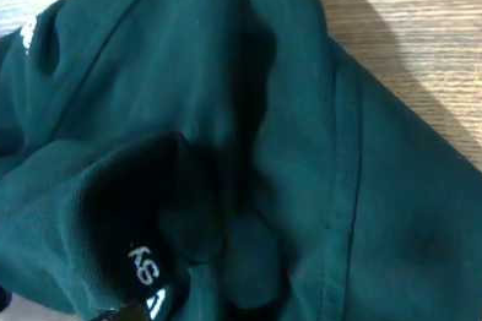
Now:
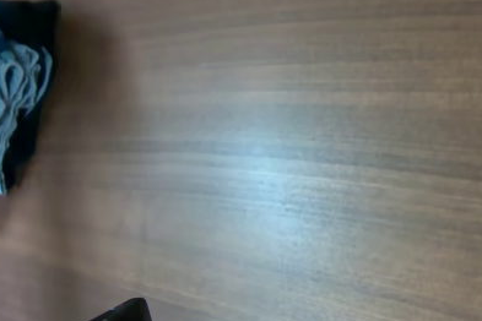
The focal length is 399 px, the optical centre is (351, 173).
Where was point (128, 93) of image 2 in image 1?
out of view
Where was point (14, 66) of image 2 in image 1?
out of view
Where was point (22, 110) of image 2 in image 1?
out of view
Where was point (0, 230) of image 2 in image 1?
out of view
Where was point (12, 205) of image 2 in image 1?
out of view
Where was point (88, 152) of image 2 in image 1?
out of view
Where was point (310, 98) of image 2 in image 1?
out of view
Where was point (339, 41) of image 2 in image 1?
out of view
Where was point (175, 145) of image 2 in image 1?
out of view
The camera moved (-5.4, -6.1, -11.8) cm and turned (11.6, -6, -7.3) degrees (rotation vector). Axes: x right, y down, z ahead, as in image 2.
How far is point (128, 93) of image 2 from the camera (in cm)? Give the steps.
Same point in image 1: out of view, so can't triangulate
Depth by eye ~ 46.5 cm
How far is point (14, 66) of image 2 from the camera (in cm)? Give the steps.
Same point in image 1: out of view, so can't triangulate
Depth by eye ~ 48.0 cm
